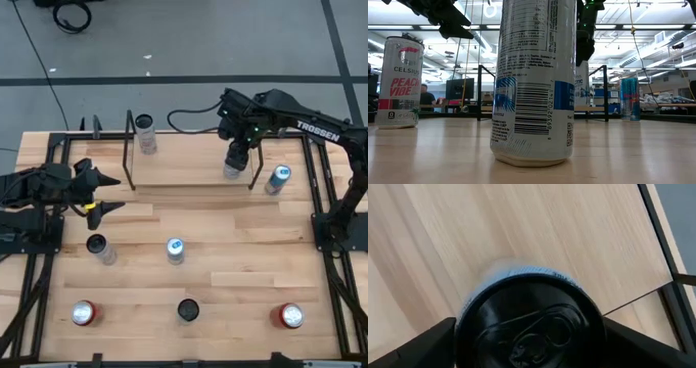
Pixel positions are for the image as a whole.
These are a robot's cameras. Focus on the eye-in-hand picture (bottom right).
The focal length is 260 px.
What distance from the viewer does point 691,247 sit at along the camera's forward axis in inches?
48.11

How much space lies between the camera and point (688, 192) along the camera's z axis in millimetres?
1190

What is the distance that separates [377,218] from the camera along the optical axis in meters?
0.260

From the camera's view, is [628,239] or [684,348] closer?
[628,239]

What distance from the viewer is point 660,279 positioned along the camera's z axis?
272 mm

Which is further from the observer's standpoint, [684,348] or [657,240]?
[684,348]

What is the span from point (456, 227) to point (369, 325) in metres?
0.155

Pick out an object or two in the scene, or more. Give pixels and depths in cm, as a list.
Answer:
- black-topped can (526, 346): 9.3 cm

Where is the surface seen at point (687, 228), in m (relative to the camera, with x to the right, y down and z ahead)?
(0.678, -0.209, 1.209)

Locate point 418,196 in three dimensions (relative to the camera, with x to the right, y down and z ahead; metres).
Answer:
(-0.102, -0.072, 0.224)

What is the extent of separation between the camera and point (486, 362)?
0.299 ft

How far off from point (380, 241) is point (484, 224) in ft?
0.400

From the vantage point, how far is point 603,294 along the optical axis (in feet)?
0.863

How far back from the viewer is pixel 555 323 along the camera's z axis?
0.094 m

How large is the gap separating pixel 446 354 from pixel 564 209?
196mm

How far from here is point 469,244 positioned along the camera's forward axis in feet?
0.774

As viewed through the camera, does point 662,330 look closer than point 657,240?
No

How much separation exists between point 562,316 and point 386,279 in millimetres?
244
